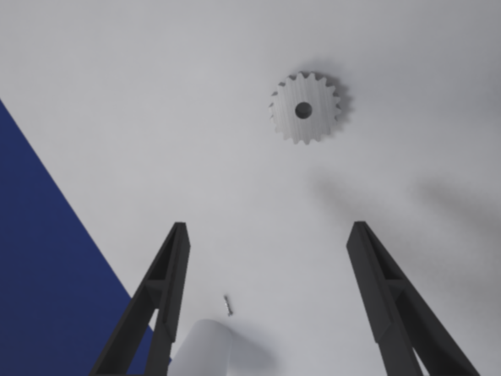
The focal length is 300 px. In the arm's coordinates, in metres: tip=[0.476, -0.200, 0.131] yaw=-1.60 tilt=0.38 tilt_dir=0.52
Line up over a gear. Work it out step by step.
Gear: pixel (300, 120)
Going straight down, the gripper lands at: (287, 154)
Offset right in the picture ≈ 0.009 m
Offset up in the picture ≈ 0.032 m
Picture right, in the arm's axes = (cos(yaw), sin(yaw)) = (cos(-1.60), sin(-1.60)) = (-0.029, -1.000)
Picture up, in the arm's axes = (-sin(yaw), cos(yaw)) = (1.000, -0.029)
Move = offset right × picture right + offset up × picture up = 0.009 × (-0.029, -1.000) + 0.032 × (1.000, -0.029) = (0.032, -0.010) m
Goal = tip + move = (0.476, -0.200) + (0.032, -0.010) = (0.508, -0.210) m
Distance to move = √(0.032² + (-0.010)²) = 0.034 m
Already lined up (within 0.02 m)? 0.034 ≥ 0.02, so no
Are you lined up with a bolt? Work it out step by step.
Bolt: pixel (230, 312)
Going straight down, the gripper lands at: (287, 154)
Offset right in the picture ≈ -0.051 m
Offset up in the picture ≈ -0.177 m
Picture right, in the arm's axes = (cos(yaw), sin(yaw)) = (cos(-1.60), sin(-1.60)) = (-0.029, -1.000)
Picture up, in the arm's axes = (-sin(yaw), cos(yaw)) = (1.000, -0.029)
Move = offset right × picture right + offset up × picture up = -0.051 × (-0.029, -1.000) + (-0.177) × (1.000, -0.029) = (-0.176, 0.056) m
Goal = tip + move = (0.476, -0.200) + (-0.176, 0.056) = (0.300, -0.144) m
Distance to move = √((-0.176)² + 0.056²) = 0.185 m
Lined up (within 0.02 m)? 0.185 ≥ 0.02, so no
